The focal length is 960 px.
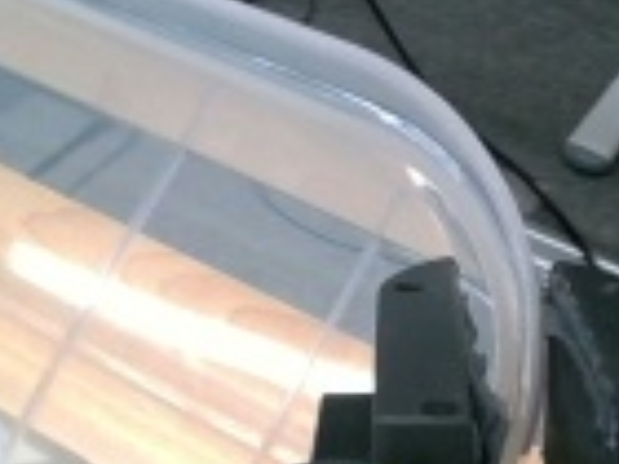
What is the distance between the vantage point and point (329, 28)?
1539 millimetres

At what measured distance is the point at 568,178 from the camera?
1.307m

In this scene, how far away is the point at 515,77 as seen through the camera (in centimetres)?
144.9

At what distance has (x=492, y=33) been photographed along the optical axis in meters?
1.522

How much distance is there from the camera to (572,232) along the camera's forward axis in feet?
4.047

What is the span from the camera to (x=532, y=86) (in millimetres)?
1432

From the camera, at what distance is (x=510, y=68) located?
1465mm

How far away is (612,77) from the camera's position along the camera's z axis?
144.2 centimetres

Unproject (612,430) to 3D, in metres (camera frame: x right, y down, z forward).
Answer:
(0.025, 0.016, 0.075)

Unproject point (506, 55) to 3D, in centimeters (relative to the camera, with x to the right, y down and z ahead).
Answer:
(31.0, -27.6, 148.7)

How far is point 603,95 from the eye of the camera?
4.647 feet
